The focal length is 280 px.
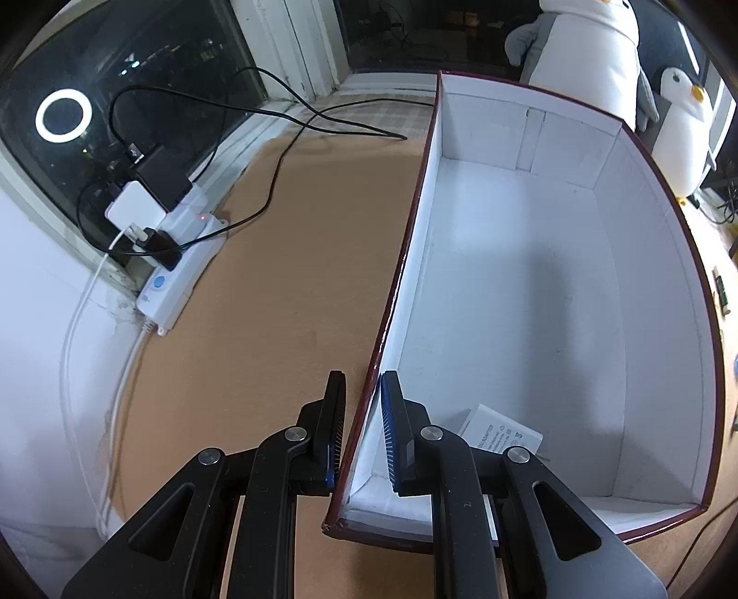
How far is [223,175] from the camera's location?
31.1cm

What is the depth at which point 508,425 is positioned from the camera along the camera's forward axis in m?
0.137

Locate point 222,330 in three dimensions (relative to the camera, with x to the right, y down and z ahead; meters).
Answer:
(-0.122, 0.020, 0.221)

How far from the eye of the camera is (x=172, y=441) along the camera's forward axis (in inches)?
7.21

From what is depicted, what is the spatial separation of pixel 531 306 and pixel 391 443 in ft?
0.534

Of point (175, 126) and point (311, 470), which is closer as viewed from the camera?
point (311, 470)

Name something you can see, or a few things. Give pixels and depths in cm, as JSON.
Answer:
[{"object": "white power adapter", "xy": [500, 431], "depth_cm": 13.6}]

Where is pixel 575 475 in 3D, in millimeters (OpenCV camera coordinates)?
(144, 115, 127)

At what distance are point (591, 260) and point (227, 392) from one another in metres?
0.326

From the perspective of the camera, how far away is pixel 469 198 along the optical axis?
0.236 metres

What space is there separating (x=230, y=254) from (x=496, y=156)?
288 mm

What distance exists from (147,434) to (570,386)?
0.354 m

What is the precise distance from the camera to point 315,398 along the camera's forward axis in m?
0.185

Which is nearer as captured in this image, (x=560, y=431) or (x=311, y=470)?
(x=311, y=470)

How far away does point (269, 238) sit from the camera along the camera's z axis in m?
0.256

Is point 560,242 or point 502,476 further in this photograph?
point 560,242

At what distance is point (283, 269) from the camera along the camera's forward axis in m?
0.236

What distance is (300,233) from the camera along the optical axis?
25.1 cm
